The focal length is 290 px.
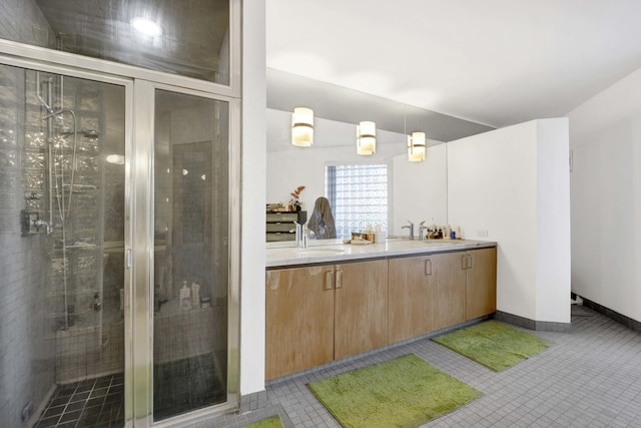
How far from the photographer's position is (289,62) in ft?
8.71

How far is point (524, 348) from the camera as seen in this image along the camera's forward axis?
2.70 metres

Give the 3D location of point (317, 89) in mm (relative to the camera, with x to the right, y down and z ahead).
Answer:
(-26, -1282, 2955)

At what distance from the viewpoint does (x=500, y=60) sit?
279 centimetres

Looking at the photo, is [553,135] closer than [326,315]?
No

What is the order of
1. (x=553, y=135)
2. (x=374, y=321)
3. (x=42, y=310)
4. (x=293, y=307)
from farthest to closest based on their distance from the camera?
(x=553, y=135) → (x=374, y=321) → (x=293, y=307) → (x=42, y=310)

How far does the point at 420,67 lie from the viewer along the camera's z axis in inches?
114

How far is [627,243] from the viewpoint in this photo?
128 inches

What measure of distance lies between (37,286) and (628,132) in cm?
533

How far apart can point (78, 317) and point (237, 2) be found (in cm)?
205

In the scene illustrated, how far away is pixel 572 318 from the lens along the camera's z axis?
11.5 feet

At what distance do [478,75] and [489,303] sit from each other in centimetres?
260

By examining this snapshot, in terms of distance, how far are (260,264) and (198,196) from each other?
57cm

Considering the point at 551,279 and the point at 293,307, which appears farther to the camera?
the point at 551,279

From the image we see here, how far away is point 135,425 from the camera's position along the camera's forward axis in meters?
1.59

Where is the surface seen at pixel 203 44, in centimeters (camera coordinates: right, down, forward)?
(-74, -108, 182)

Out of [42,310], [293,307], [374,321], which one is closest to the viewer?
[42,310]

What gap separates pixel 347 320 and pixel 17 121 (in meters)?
2.35

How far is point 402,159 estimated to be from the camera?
3.60m

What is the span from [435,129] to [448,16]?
190 centimetres

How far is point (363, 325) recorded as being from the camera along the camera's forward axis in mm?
2441

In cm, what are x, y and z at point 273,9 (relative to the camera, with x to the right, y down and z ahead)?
(-33, -147, 205)

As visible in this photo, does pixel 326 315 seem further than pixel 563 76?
No
